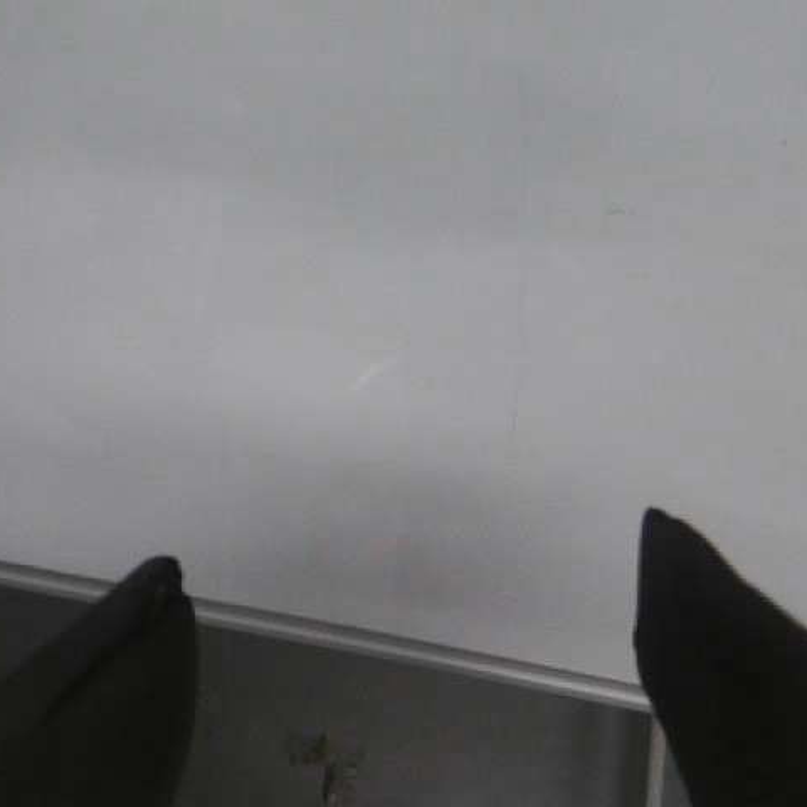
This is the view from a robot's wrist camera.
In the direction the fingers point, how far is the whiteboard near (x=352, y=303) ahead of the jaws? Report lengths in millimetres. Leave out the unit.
209

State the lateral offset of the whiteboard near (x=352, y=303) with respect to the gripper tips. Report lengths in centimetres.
left: 2.5

